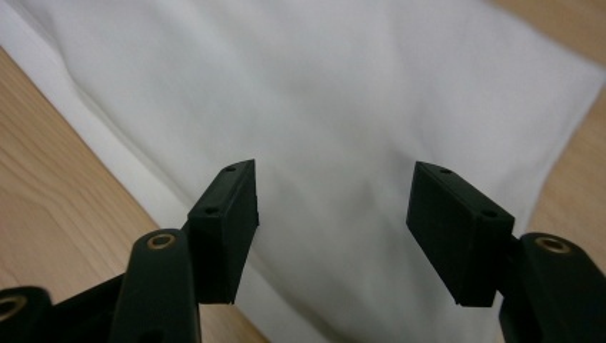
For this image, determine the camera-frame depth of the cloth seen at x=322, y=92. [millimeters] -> 144mm
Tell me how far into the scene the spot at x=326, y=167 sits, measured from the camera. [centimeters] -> 13.0cm
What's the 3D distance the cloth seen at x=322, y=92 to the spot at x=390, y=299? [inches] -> 3.6in
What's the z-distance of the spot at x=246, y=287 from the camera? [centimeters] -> 11.3cm
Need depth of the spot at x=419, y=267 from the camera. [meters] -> 0.118m
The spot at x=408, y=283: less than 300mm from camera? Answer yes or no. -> yes
